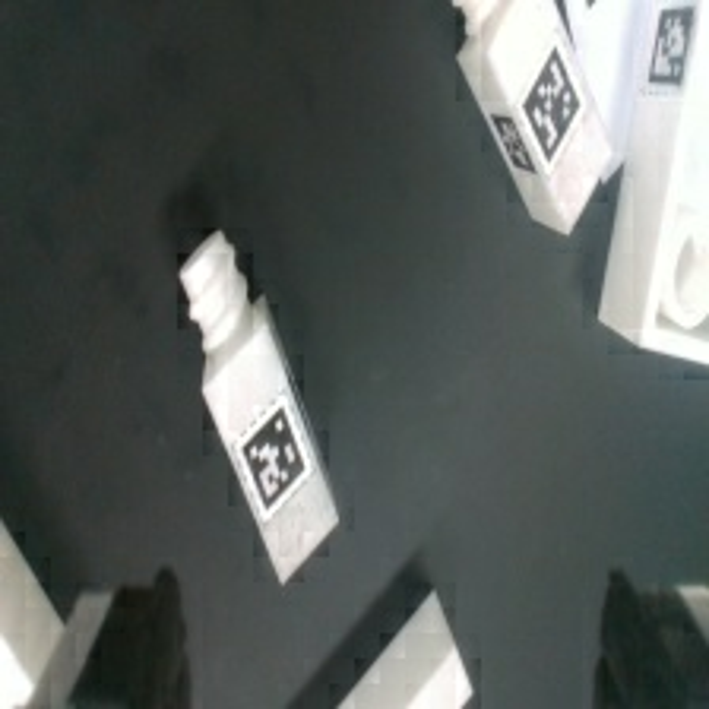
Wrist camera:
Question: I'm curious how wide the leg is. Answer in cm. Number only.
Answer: 3.3

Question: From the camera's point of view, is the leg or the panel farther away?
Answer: panel

